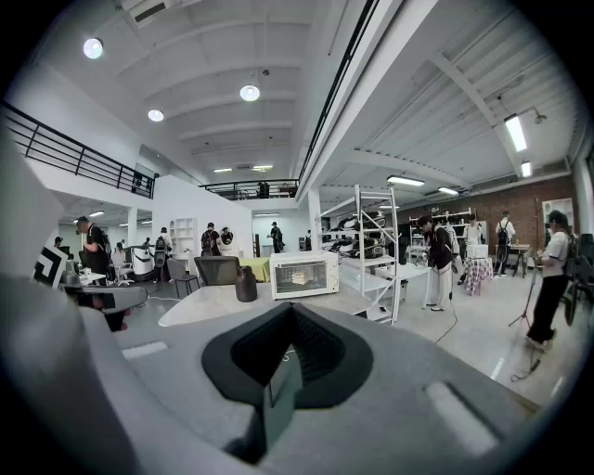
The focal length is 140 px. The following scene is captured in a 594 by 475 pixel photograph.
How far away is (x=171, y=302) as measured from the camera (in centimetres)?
205.5

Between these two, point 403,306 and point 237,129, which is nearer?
point 403,306

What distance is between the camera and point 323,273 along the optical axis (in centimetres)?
88.5

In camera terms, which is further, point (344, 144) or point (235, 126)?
point (235, 126)

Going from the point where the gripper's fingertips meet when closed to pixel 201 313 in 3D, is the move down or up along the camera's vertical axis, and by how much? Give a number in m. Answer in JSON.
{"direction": "down", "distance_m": 0.376}

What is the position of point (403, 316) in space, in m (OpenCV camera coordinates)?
(1.795, 1.358, 1.775)

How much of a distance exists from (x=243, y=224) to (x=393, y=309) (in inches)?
165.68

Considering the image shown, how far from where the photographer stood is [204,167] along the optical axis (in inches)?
269.10

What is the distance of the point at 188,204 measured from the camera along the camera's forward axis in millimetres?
3873

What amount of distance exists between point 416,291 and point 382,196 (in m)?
2.585

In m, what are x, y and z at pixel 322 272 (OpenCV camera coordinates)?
(0.187, 0.250, 0.903)

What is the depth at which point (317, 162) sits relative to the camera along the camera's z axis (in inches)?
102.62

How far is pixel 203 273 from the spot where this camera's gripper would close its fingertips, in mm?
1554

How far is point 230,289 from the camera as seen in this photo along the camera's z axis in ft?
3.298

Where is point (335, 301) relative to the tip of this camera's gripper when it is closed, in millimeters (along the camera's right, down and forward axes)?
(243, 334, 636)

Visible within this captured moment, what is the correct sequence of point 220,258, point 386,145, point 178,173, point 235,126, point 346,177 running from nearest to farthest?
point 220,258 → point 386,145 → point 346,177 → point 235,126 → point 178,173

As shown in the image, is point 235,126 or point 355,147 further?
point 235,126

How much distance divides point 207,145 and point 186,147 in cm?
114.3

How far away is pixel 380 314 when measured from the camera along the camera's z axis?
67.75 inches

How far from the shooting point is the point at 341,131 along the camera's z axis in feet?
4.992

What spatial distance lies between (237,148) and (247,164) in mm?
1314

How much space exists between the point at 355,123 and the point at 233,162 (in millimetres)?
7436

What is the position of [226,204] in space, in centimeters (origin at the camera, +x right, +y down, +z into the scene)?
(-212.2, -94.8, 413.3)

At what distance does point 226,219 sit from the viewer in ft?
13.568

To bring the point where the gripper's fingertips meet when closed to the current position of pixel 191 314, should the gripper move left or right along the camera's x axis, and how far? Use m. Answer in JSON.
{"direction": "left", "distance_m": 0.543}

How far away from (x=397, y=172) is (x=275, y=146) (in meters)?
5.439

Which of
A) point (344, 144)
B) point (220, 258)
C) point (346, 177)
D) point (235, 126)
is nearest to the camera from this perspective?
point (220, 258)
